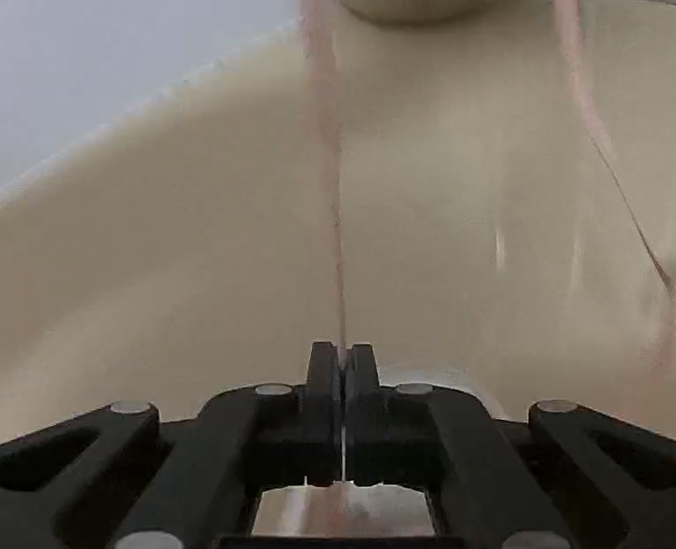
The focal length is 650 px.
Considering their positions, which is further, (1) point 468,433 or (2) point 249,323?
(2) point 249,323

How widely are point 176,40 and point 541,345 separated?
43.0 centimetres

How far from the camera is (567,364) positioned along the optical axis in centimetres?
25.3

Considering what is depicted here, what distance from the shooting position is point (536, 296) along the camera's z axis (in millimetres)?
286

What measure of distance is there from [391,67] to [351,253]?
0.24 m

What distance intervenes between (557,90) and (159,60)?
0.33 metres

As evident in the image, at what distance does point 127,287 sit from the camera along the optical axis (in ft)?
1.13

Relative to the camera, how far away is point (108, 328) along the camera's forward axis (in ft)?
1.05

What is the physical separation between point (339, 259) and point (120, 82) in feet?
1.01

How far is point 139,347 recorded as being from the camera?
1.003 feet

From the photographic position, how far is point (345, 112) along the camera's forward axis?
46.1 centimetres

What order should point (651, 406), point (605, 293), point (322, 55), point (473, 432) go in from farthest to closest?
point (322, 55) > point (605, 293) > point (651, 406) > point (473, 432)

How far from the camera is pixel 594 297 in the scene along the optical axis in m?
0.28

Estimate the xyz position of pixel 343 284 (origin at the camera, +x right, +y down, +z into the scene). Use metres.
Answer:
(0.003, 0.005, 0.314)

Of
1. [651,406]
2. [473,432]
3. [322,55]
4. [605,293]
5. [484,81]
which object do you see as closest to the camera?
[473,432]

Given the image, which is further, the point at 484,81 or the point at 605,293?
the point at 484,81

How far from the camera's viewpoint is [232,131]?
46.8 cm

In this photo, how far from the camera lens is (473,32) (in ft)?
1.78

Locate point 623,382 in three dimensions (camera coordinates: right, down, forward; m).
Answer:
(0.111, 0.044, 0.240)

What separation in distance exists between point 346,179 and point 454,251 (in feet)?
0.32

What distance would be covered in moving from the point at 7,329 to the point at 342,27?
16.83 inches

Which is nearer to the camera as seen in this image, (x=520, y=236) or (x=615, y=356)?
(x=615, y=356)

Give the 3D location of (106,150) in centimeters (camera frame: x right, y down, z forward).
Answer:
(-18.1, -9.4, 48.6)
